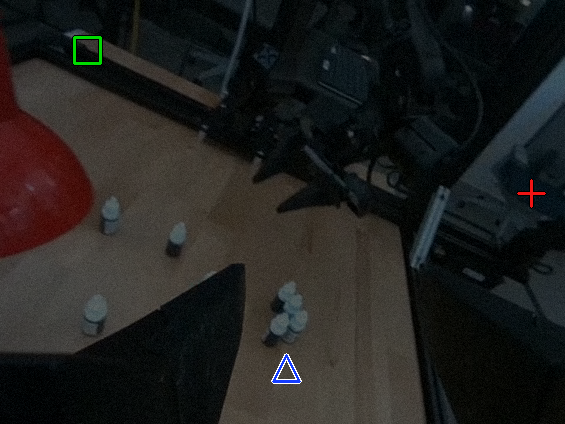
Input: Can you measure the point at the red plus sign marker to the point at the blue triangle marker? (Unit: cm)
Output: Roughly 290.0 centimeters in a straight line.
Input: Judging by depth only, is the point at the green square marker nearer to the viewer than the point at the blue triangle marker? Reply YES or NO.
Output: NO
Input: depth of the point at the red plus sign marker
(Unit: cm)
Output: About 268.4 centimeters from the camera.
